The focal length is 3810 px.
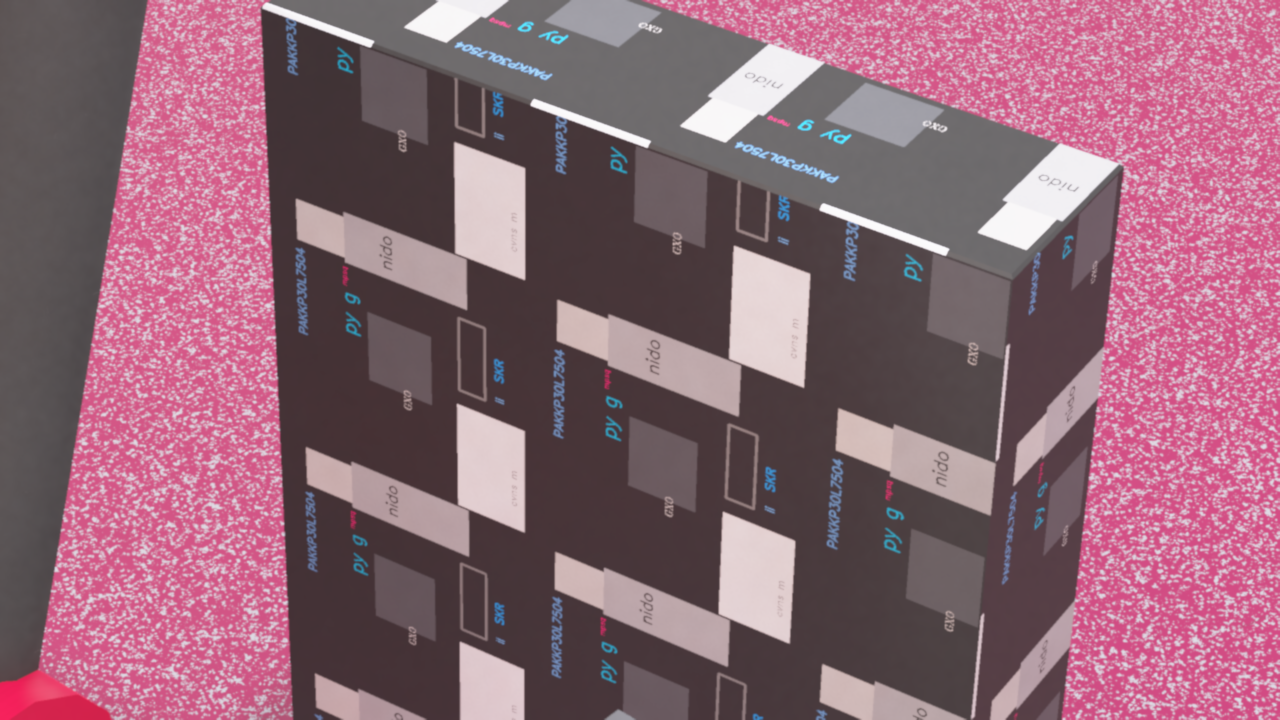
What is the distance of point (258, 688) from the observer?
1138mm

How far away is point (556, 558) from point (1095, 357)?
0.499ft

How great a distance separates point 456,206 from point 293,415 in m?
0.100

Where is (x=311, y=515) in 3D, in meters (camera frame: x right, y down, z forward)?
(-0.087, 0.041, 1.008)

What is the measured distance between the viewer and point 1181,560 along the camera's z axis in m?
1.196

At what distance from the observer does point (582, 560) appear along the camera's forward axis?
0.958 meters

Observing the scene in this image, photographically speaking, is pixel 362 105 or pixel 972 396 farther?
pixel 362 105

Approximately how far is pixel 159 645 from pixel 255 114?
299 mm

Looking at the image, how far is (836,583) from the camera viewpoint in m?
0.912

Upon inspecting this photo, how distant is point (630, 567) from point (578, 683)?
0.048 m

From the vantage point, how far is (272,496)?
1.213 meters

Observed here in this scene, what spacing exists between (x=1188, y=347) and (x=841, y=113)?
0.428 m

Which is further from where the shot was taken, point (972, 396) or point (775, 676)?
point (775, 676)

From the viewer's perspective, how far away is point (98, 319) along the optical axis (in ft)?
4.229

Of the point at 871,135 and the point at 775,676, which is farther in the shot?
the point at 775,676

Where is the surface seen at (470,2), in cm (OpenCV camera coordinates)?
(-4.1, -8.7, 92.4)

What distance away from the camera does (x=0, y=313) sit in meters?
0.868

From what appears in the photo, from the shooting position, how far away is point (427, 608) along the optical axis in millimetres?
1001

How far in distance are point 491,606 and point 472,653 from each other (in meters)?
0.020

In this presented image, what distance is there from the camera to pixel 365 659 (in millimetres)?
1026

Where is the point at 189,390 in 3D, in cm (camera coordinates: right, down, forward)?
(-14.9, 1.0, 125.8)
